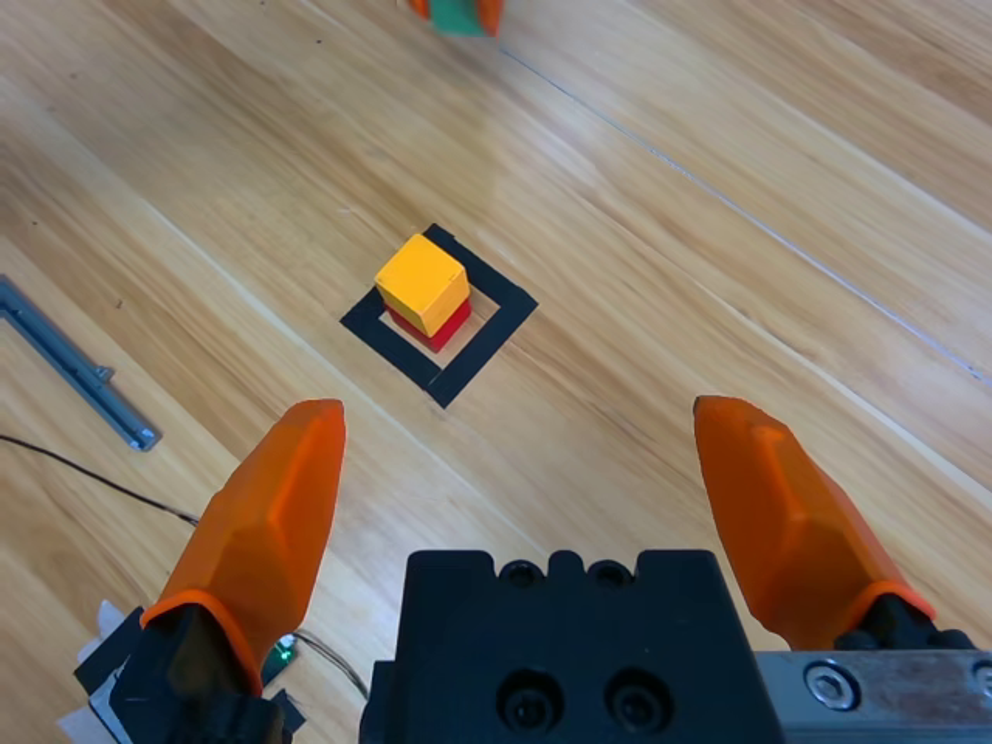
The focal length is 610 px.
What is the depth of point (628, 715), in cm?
6.7
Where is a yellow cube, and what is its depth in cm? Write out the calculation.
Location: (422, 282)
Opposite edges: (394, 257), (454, 312)
Span in pixels = √((454 − 394)² + (312 − 257)²) = 81 px
Real span ≈ 5.0 cm
Distance from the camera = focal length × real span ÷ span in pixels = 610 × 5.0 ÷ 81 = 37.7 cm
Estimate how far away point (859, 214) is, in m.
0.449
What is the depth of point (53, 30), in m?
0.512
